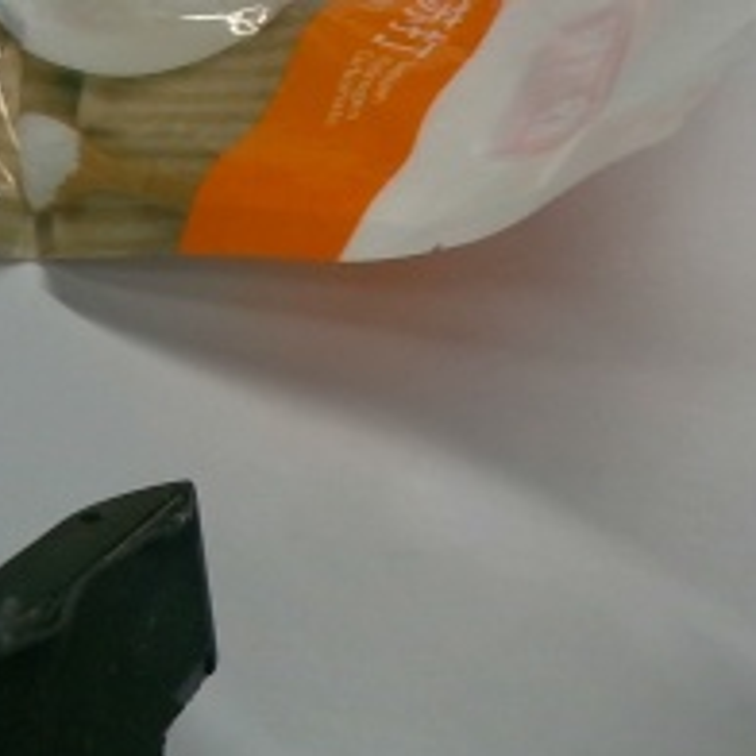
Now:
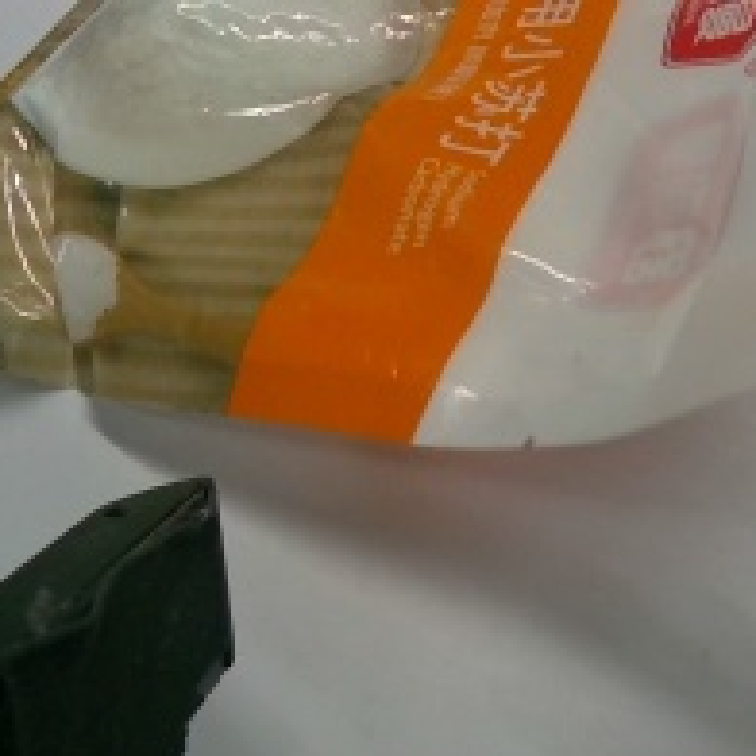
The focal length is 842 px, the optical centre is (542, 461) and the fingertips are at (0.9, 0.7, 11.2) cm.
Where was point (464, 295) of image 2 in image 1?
[390, 153]
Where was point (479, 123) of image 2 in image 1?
[410, 28]
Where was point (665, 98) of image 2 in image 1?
[570, 7]
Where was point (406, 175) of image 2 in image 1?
[344, 64]
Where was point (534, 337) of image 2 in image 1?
[447, 180]
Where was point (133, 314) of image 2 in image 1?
[93, 177]
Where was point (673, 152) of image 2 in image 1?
[573, 44]
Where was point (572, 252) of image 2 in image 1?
[484, 119]
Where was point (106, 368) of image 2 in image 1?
[66, 228]
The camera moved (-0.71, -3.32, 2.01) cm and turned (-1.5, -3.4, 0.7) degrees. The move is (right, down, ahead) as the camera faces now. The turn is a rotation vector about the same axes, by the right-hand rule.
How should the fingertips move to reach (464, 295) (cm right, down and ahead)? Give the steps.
Match in image 1: (390, 153)
Lens distortion: small
Without the rotation = (390, 153) rotated by (1.5, 3.4, -0.7) degrees = (436, 132)
Shift in y = 132 − 295 = -163 px
Pixels from centre = 132 − 461 = -329 px
Depth = (focal length × move down − pixels from centre × move ahead) ÷ shift = (842 × (-3.32) − (-329) × 2.01) ÷ (-163) = (-2795.44 − (-661.29)) ÷ (-163) = -2134.15 ÷ (-163) = 13.1 cm
Right of the camera = (x − centre x) × depth ÷ focal length = (464 − 542) × 13.1 ÷ 842 = -1.2 cm
Down from the camera = (y − centre y) × depth ÷ focal length = (295 − 461) × 13.1 ÷ 842 = -2.6 cm
From the fingertips = (right, down, depth) − fingertips = (-1.2, -2.6, 13.1) − (0.9, 0.7, 11.2) = (-2.1, -3.3, 1.9) cm
Is that point where the fingertips would close? no
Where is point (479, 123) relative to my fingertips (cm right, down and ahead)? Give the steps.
Match in image 1: (410, 28)
Lens distortion: small
Without the rotation = (410, 28) rotated by (1.5, 3.4, -0.7) degrees = (454, 5)
Shift in y = 5 − 123 = -118 px
Pixels from centre = 5 − 461 = -456 px
Depth = (focal length × move down − pixels from centre × move ahead) ÷ shift = (842 × (-3.32) − (-456) × 2.01) ÷ (-118) = (-2795.44 − (-916.56)) ÷ (-118) = -1878.88 ÷ (-118) = 15.9 cm
Right of the camera = (x − centre x) × depth ÷ focal length = (479 − 542) × 15.9 ÷ 842 = -1.2 cm
Down from the camera = (y − centre y) × depth ÷ focal length = (123 − 461) × 15.9 ÷ 842 = -6.4 cm
From the fingertips = (right, down, depth) − fingertips = (-1.2, -6.4, 15.9) − (0.9, 0.7, 11.2) = (-2.1, -7.1, 4.7) cm
Is that point where the fingertips would close? no
